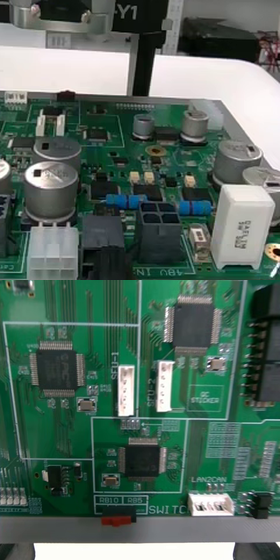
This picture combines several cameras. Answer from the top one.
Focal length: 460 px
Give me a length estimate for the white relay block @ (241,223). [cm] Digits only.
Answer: 2.5
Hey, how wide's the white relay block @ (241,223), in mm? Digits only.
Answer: 16
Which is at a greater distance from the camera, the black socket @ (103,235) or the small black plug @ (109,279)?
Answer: black socket
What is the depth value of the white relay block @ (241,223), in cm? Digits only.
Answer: 13.3
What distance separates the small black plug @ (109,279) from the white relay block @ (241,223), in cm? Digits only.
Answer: 4.4
